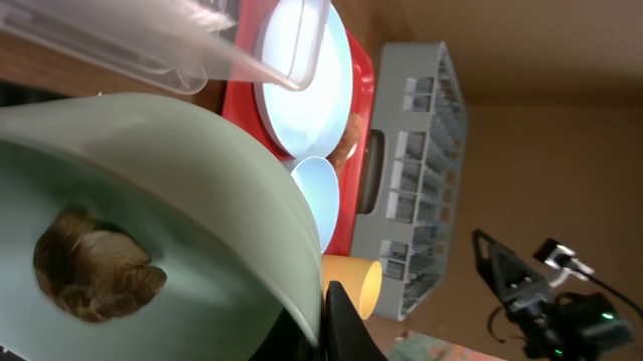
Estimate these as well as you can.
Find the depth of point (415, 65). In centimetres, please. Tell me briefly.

The camera is separated from point (415, 65) by 55.6 centimetres.

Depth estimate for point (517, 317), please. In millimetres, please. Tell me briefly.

The camera sees point (517, 317) at a depth of 507 millimetres.

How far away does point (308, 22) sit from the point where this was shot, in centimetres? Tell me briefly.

Point (308, 22) has a depth from the camera of 21.4 centimetres.

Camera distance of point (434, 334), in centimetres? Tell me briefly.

The camera is separated from point (434, 334) by 103.6 centimetres.

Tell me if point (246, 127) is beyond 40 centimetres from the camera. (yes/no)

No.

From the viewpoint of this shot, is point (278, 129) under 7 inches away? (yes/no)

No.

